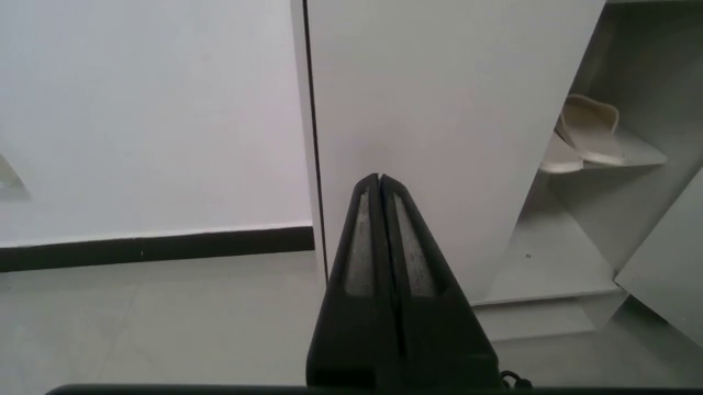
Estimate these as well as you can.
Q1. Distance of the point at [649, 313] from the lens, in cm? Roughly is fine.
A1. About 68 cm from the camera.

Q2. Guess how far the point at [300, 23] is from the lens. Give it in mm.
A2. It's roughly 251 mm from the lens.

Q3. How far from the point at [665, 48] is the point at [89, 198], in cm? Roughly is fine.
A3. Straight line: 94 cm.

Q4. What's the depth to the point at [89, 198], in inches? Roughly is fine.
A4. Somewhere near 26 in.

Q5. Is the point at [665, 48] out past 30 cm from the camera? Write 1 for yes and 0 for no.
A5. 1

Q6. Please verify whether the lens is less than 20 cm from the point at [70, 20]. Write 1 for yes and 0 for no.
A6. 0

